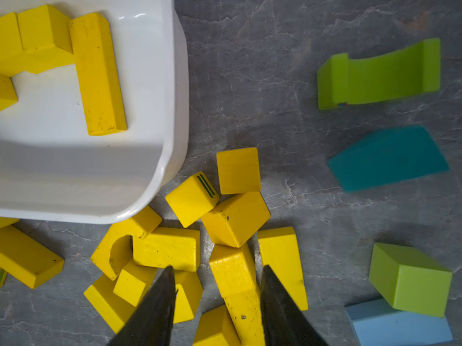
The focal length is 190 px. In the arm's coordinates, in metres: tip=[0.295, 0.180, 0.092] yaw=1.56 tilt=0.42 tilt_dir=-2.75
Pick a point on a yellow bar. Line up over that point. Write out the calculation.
Yellow bar: at (236, 270)
Going straight down, the gripper lands at: (228, 234)
Offset right in the picture: about 0.006 m
Offset up in the picture: about -0.026 m
Picture right, in the arm's axes = (cos(yaw), sin(yaw)) = (cos(1.56), sin(1.56)) = (0.011, 1.000)
Picture up, in the arm's axes = (-sin(yaw), cos(yaw)) = (-1.000, 0.011)
Move = offset right * picture right + offset up * picture up = 0.006 * (0.011, 1.000) + (-0.026) * (-1.000, 0.011) = (0.026, 0.006) m
Target = tip + move = (0.295, 0.180) + (0.026, 0.006) = (0.321, 0.186) m
Distance to move = sqrt(0.026^2 + 0.006^2) = 0.027 m
Already lined up (within 0.02 m)? 0.027 >= 0.02, so no
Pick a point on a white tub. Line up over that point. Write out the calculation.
White tub: at (177, 75)
Going straight down, the gripper lands at: (228, 234)
Offset right in the picture: about -0.025 m
Offset up in the picture: about 0.097 m
Picture right, in the arm's axes = (cos(yaw), sin(yaw)) = (cos(1.56), sin(1.56)) = (0.011, 1.000)
Picture up, in the arm's axes = (-sin(yaw), cos(yaw)) = (-1.000, 0.011)
Move = offset right * picture right + offset up * picture up = -0.025 * (0.011, 1.000) + 0.097 * (-1.000, 0.011) = (-0.097, -0.024) m
Target = tip + move = (0.295, 0.180) + (-0.097, -0.024) = (0.198, 0.156) m
Distance to move = sqrt((-0.097)^2 + (-0.024)^2) = 0.100 m
Already lined up (within 0.02 m)? 0.100 >= 0.02, so no
